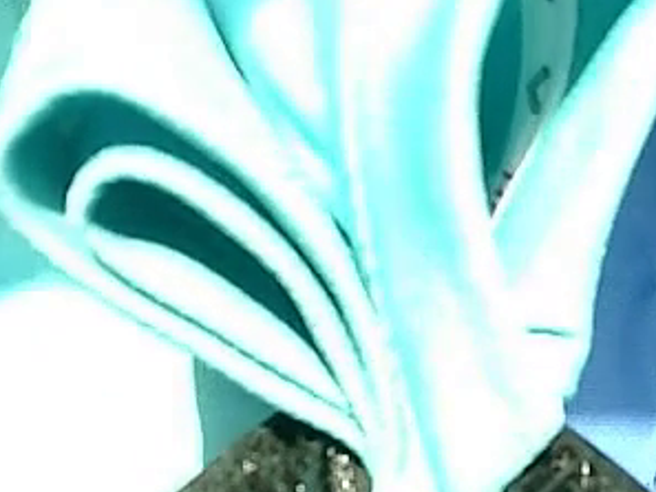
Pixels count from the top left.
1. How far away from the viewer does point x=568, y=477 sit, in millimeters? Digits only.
111
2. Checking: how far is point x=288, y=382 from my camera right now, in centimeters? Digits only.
12
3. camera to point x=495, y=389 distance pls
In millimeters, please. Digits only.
116
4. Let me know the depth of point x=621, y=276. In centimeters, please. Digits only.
24
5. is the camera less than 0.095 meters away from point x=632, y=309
nope
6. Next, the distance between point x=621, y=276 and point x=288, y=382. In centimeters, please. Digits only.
14
